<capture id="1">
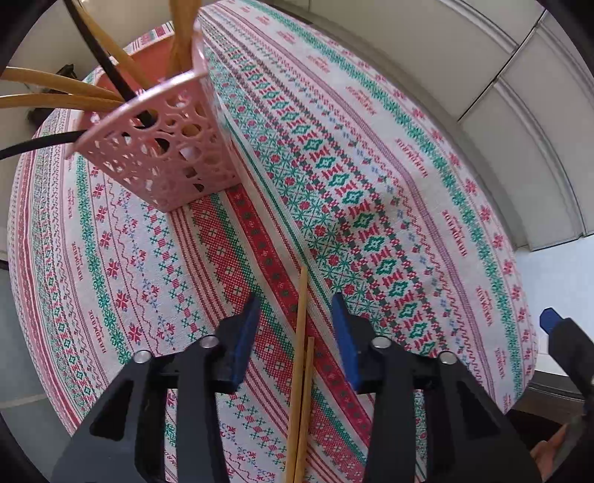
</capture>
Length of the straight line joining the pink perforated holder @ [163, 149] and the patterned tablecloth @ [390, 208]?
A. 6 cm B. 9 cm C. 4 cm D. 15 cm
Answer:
D
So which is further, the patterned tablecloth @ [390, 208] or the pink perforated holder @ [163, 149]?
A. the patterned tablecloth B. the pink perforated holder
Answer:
A
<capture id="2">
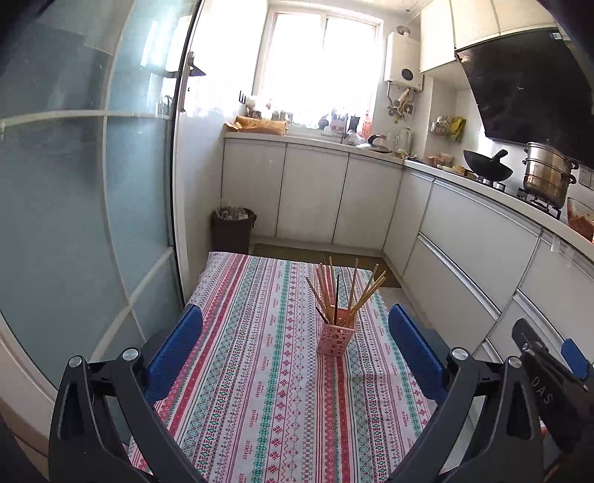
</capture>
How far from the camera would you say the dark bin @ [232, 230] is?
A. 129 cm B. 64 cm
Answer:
A
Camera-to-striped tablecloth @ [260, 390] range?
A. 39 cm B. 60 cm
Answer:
A
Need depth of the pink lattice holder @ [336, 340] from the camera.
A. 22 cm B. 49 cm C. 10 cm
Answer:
B
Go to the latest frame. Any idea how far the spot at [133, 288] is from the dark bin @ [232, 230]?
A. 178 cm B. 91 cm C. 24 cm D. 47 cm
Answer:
B
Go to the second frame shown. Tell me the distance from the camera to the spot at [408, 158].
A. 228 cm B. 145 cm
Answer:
B
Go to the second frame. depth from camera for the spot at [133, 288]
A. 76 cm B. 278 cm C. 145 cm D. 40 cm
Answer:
D
